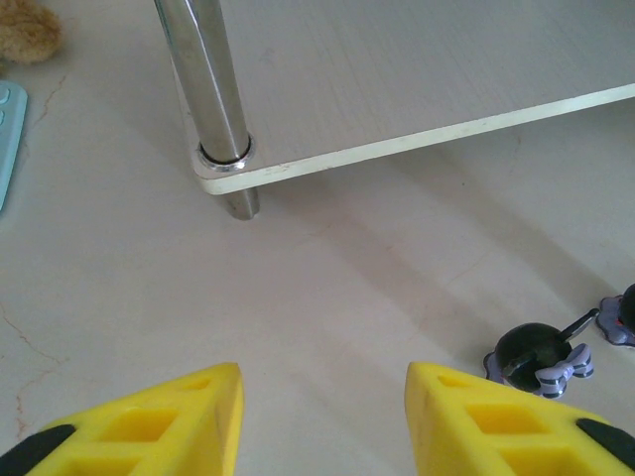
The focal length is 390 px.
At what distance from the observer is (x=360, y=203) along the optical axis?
0.903 feet

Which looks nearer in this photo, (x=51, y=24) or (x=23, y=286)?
(x=23, y=286)

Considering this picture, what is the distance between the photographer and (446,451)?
0.218 feet

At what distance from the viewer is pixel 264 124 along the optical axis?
0.219m

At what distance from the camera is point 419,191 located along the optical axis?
0.281m

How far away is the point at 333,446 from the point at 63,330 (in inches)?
6.77

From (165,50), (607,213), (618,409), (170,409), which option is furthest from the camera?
(165,50)

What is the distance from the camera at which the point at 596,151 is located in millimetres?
302

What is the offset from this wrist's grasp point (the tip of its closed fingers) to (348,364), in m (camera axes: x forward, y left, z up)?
(0.136, -0.017, -0.040)

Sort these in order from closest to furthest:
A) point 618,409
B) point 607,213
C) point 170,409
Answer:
point 170,409, point 618,409, point 607,213

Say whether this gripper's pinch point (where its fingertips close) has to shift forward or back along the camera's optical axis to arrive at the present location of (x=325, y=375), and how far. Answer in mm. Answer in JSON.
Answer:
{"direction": "forward", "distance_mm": 133}

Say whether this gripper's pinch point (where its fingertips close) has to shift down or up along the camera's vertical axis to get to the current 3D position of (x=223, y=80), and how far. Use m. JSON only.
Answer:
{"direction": "up", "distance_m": 0.102}

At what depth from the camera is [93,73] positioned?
1.038 feet

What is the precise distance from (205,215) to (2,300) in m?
0.132

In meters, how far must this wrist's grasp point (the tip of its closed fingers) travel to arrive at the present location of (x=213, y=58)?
0.131

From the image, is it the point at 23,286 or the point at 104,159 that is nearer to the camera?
the point at 23,286

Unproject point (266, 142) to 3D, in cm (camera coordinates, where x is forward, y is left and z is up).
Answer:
(21.4, 2.8, 5.2)

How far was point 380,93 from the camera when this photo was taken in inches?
9.15

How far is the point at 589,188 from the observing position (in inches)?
11.30

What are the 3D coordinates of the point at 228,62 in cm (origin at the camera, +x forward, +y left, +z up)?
(16.4, 3.8, 7.4)

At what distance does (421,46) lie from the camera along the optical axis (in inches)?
9.89

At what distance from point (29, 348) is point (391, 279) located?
0.222 m

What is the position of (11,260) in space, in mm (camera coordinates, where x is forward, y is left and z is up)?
(248, 197, -15)

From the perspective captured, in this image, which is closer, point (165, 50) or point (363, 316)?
point (363, 316)

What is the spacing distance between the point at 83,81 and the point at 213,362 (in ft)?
0.826

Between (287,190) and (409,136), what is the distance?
96 mm

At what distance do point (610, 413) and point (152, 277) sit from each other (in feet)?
0.932
